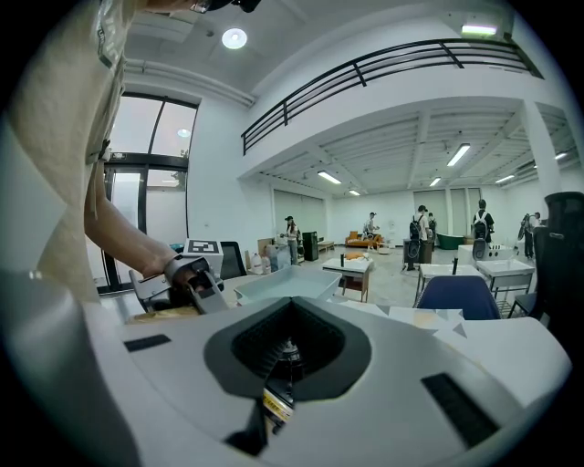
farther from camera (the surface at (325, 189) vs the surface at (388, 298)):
surface at (325, 189)
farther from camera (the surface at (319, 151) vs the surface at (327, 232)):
surface at (327, 232)
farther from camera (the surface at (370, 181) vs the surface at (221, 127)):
surface at (370, 181)
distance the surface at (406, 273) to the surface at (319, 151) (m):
3.43
